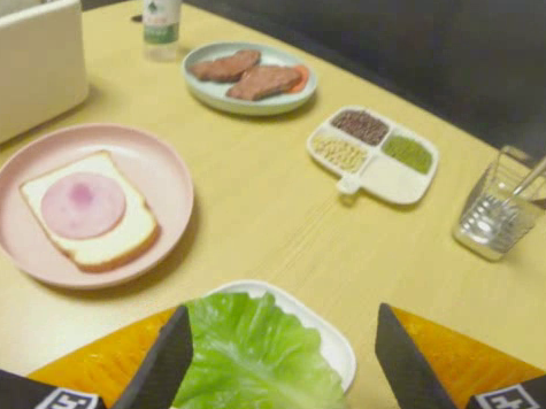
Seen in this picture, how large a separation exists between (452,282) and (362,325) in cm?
12.4

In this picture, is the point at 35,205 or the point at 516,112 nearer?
the point at 35,205

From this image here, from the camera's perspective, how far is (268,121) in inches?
20.48

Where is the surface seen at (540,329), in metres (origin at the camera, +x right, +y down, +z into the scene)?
(0.304, 0.179, 0.335)

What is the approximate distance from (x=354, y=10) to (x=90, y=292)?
72.1cm

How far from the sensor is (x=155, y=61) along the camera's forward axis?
1.896ft

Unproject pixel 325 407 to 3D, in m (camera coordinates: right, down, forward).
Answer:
(0.037, 0.182, 0.250)

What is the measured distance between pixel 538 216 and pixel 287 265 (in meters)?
0.272

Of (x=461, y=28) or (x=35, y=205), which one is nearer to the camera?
(x=35, y=205)

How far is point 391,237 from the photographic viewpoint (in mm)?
410

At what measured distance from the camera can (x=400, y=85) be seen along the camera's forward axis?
703 mm

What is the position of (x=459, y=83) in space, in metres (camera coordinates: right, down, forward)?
(0.352, -0.257, 0.615)

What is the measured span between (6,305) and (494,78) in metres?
0.799

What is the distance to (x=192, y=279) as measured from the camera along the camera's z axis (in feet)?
1.114

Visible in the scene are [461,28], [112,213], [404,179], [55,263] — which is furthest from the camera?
[461,28]

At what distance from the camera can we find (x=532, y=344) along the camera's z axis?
322mm

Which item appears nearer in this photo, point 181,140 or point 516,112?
point 181,140

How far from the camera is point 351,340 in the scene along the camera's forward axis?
320 mm

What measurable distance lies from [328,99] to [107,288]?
461mm

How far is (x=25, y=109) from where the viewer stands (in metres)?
0.375

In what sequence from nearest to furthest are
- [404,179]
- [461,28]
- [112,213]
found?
1. [112,213]
2. [404,179]
3. [461,28]

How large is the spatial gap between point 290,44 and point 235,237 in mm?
630

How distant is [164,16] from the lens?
50.9 centimetres
